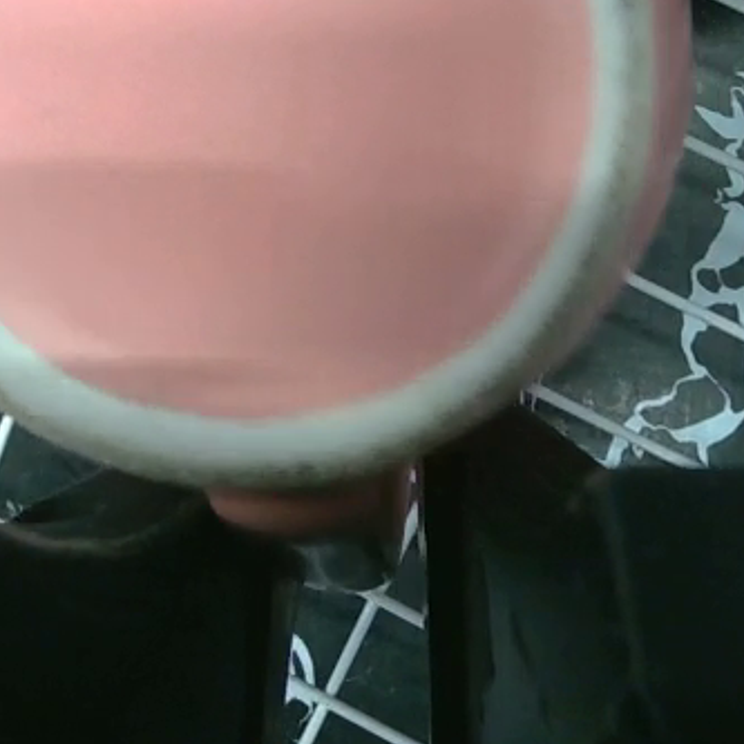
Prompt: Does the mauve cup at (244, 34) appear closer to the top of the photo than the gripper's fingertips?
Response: Yes.

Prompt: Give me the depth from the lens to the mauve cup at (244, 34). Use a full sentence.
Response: The distance between the lens and the mauve cup at (244, 34) is 59 mm.

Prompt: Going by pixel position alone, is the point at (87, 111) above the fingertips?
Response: Yes.

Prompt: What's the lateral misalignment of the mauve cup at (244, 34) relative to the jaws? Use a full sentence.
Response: For the fingers to line up with the mauve cup at (244, 34), the hand should shift 4 mm left.

